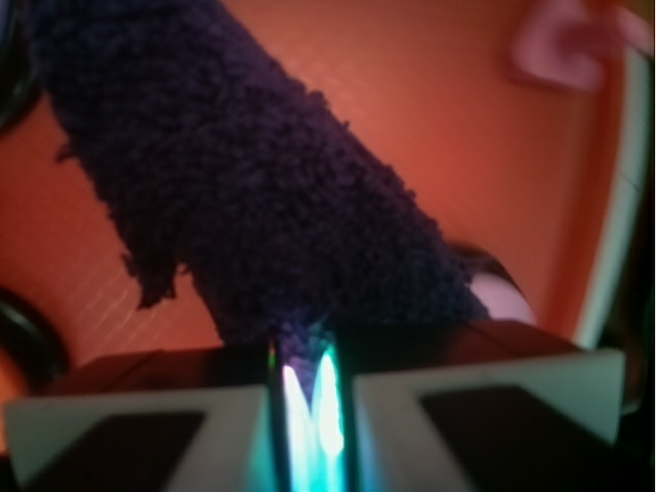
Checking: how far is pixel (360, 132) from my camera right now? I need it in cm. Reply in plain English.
The camera depth at pixel (360, 132) is 15 cm.
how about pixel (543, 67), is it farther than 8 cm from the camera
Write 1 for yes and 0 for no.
1
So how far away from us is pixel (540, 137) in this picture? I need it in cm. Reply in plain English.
The camera is separated from pixel (540, 137) by 16 cm.
